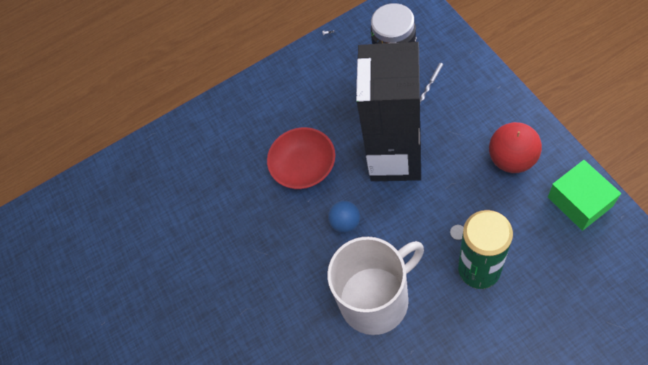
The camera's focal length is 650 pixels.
Query: Not the pixel distance, the real one: how far is the coin at (457, 232) from the box at (390, 110)? Give it in millimetres.
Result: 213
Query: Say which is nearer to the lens: the spot at pixel (511, 290) or the can at (484, 248).
Result: can at (484, 248)
Query: Give the depth of the spot at pixel (539, 247) relative to the camera. Give it in millimetres.
Result: 832
Query: Which is the more faraway one, the coin at (457, 232) or the spot at pixel (552, 102)?
Result: spot at pixel (552, 102)
